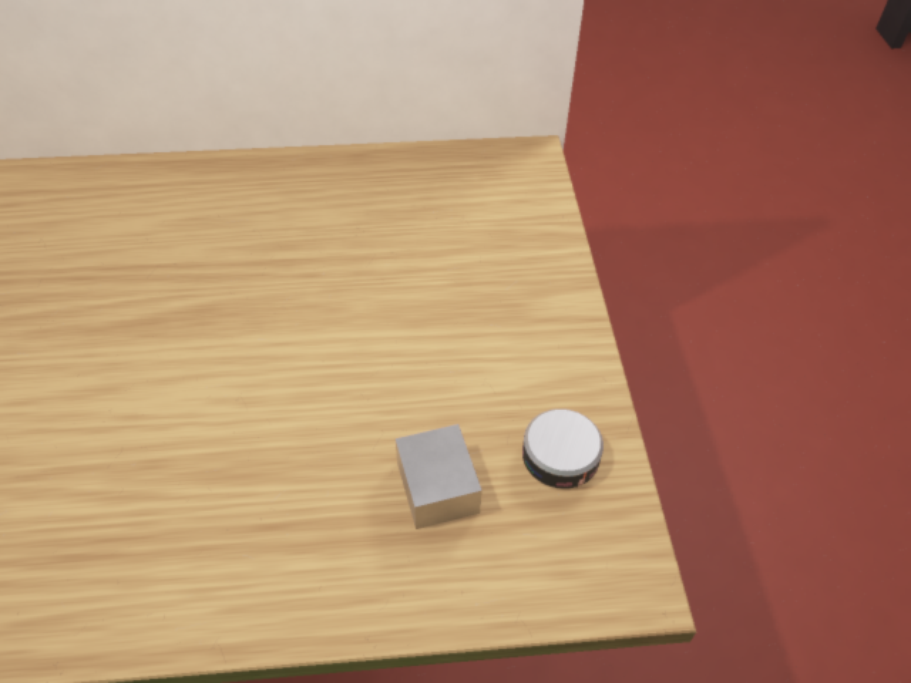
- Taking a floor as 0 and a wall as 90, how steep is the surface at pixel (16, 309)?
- around 0°
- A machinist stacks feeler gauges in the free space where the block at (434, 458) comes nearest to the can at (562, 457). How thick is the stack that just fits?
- around 6.3 centimeters
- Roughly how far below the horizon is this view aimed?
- around 50°
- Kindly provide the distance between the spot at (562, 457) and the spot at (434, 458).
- around 13.5 centimeters
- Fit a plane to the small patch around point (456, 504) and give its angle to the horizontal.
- around 89°
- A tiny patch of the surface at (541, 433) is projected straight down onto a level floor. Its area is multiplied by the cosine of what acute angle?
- around 0°
